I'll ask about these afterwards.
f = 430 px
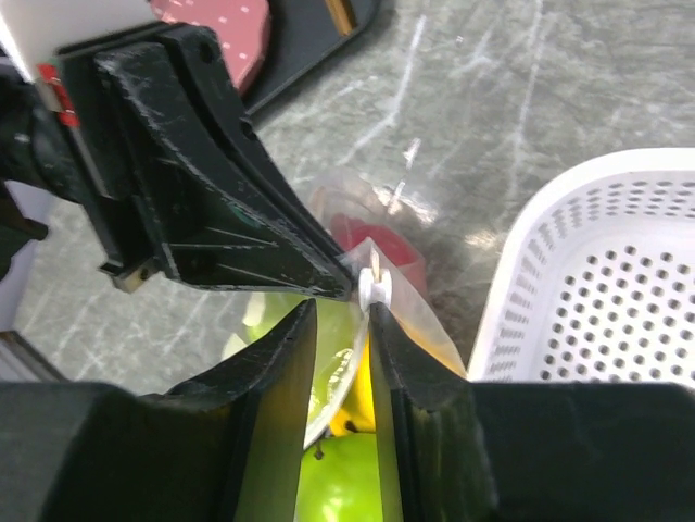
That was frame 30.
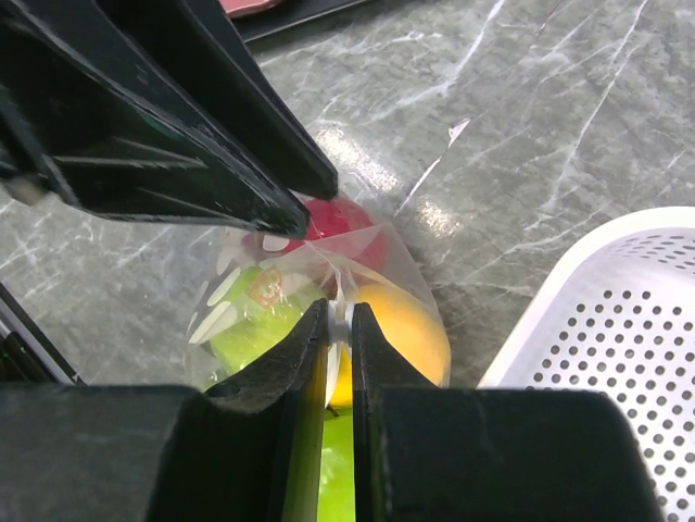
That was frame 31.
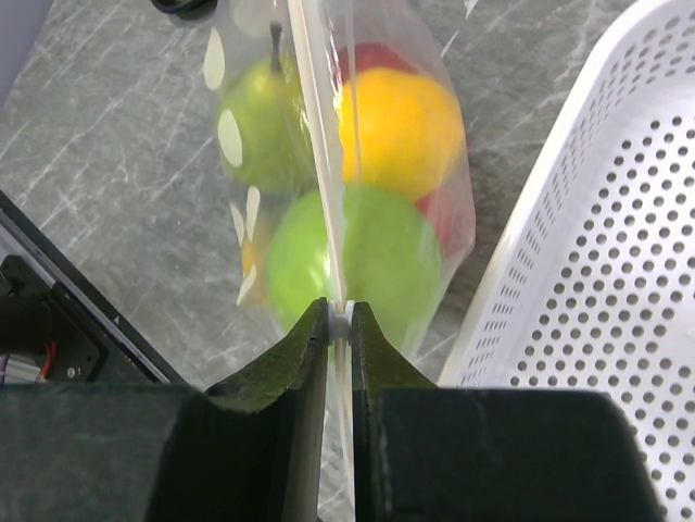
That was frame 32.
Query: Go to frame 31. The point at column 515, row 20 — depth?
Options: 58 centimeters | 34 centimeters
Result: 34 centimeters
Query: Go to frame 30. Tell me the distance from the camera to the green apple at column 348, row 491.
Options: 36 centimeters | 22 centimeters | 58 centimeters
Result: 22 centimeters
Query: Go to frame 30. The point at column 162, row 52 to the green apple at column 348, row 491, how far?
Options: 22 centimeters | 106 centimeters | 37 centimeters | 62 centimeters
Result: 22 centimeters
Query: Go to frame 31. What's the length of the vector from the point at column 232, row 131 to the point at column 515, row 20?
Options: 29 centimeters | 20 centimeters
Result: 29 centimeters
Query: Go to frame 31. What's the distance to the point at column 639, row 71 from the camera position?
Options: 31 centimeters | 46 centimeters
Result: 31 centimeters
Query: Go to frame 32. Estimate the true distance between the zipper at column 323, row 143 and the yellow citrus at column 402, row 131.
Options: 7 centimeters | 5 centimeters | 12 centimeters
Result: 7 centimeters
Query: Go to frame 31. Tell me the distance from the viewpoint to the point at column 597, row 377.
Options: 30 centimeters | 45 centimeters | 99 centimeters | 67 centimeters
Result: 30 centimeters
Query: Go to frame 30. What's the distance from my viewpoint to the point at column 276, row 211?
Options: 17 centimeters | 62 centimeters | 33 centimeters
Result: 17 centimeters
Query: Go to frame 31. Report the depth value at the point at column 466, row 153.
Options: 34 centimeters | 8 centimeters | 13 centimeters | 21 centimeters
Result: 34 centimeters
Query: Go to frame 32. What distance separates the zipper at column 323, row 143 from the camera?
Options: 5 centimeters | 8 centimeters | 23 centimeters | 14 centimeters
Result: 14 centimeters
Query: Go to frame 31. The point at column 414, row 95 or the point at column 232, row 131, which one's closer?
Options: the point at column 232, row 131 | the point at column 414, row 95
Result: the point at column 232, row 131
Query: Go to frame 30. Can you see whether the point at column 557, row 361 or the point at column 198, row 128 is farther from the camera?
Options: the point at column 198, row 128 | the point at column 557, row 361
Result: the point at column 557, row 361
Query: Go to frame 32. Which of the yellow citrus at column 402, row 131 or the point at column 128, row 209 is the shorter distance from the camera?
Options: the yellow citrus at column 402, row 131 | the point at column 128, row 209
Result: the yellow citrus at column 402, row 131
